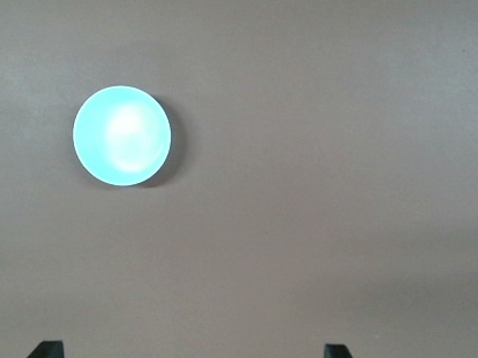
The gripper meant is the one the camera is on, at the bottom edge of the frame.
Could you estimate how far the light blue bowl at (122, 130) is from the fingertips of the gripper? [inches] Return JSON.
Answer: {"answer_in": 17.3}
